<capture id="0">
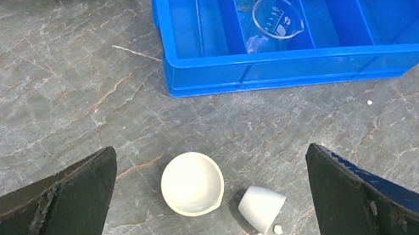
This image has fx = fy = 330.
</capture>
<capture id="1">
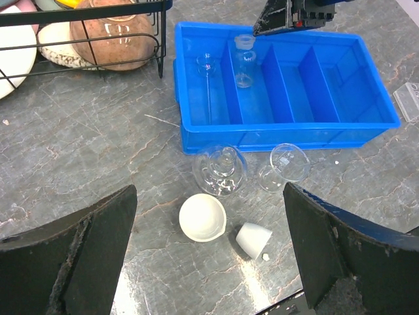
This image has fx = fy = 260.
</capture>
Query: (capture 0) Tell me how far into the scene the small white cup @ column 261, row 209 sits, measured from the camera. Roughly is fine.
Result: Approximately 33 cm.
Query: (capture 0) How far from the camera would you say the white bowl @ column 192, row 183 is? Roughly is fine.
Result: It's about 35 cm away.
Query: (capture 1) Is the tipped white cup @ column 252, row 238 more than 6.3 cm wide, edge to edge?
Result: no
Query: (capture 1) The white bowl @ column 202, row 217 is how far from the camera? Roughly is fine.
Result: 36 cm or so.
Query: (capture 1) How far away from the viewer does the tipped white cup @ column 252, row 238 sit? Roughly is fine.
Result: It's about 34 cm away.
